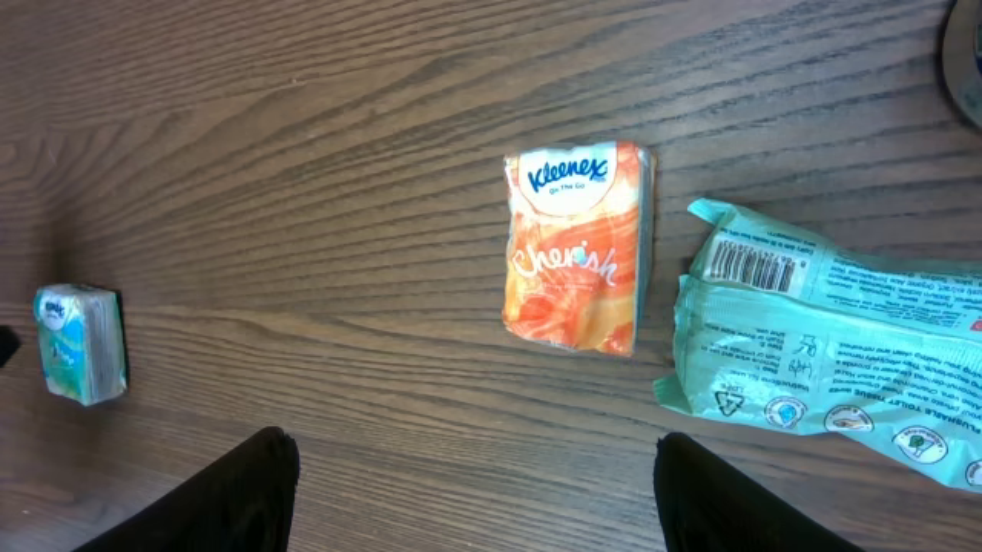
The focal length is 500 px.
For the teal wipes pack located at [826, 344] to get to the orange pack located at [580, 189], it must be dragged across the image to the left.
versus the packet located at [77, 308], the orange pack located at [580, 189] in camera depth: closer
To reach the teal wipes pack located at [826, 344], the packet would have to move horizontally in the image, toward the right.
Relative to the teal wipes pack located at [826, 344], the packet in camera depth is farther.
